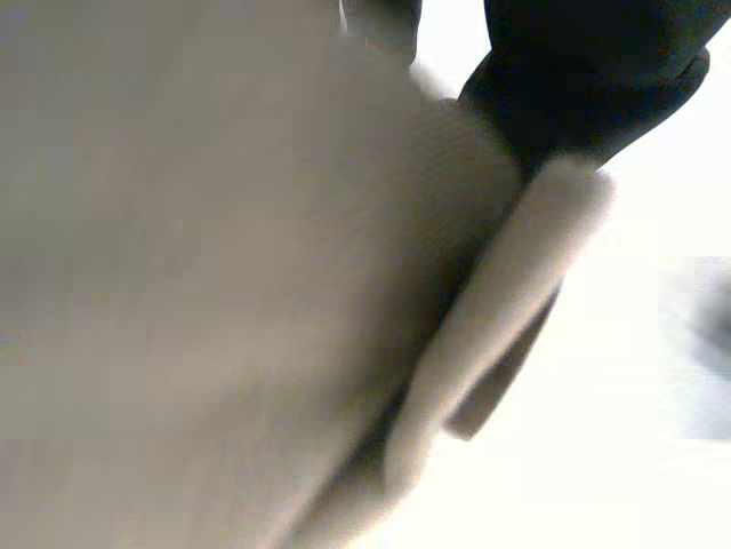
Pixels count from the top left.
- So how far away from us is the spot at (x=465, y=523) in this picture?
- ~71.5 cm.
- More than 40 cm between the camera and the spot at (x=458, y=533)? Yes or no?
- Yes.
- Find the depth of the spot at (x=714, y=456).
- ~69.5 cm.
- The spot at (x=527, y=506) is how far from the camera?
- ~77.1 cm.
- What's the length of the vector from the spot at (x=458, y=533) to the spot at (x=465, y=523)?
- ~2.0 cm.
